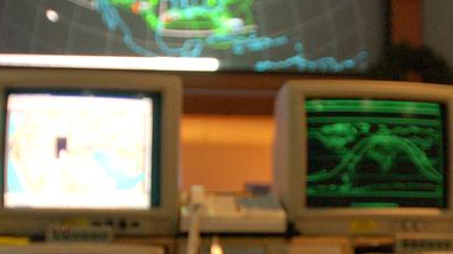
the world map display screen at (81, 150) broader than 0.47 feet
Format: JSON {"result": true}
